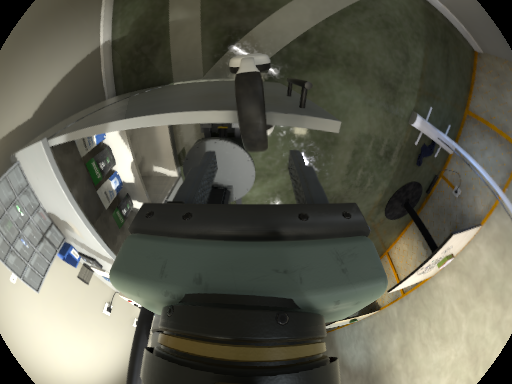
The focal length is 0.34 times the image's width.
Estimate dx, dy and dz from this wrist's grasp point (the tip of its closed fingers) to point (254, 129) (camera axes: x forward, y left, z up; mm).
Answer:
(47, -1, 46)

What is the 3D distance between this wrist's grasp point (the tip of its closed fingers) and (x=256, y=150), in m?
0.098

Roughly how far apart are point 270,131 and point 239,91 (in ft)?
0.505

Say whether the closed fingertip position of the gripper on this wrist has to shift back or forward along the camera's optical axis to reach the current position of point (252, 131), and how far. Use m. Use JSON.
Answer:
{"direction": "forward", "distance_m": 0.049}

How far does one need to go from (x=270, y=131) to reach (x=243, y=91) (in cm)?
15.3

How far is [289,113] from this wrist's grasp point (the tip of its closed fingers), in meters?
0.093

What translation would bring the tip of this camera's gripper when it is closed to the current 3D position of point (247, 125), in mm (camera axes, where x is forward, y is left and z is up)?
(42, 7, 50)

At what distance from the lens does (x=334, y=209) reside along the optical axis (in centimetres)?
7.5

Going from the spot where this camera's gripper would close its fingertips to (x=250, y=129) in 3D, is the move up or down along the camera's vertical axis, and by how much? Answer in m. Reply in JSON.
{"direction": "up", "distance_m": 0.046}

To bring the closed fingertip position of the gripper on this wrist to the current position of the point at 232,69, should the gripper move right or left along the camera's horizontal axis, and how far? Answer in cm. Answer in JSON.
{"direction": "left", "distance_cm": 3.6}

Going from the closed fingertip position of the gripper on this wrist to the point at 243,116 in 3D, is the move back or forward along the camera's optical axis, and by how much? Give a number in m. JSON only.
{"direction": "forward", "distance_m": 0.035}

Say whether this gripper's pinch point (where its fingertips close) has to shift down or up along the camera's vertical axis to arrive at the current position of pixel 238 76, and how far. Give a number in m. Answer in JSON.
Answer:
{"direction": "up", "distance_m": 0.110}

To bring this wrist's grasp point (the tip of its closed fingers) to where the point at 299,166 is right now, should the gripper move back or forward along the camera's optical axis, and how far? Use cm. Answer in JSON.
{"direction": "back", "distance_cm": 3.1}

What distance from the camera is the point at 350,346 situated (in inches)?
85.01

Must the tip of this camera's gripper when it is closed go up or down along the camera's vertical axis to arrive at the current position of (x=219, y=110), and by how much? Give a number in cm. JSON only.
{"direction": "up", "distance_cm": 7.2}

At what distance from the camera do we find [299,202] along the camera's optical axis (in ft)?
0.375

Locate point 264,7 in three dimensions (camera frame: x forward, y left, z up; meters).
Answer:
(0.561, -0.045, 0.971)

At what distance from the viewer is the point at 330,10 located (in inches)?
20.99

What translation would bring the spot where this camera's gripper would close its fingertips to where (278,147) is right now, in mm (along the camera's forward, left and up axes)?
(949, -149, 257)

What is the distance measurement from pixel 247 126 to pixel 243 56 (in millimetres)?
140
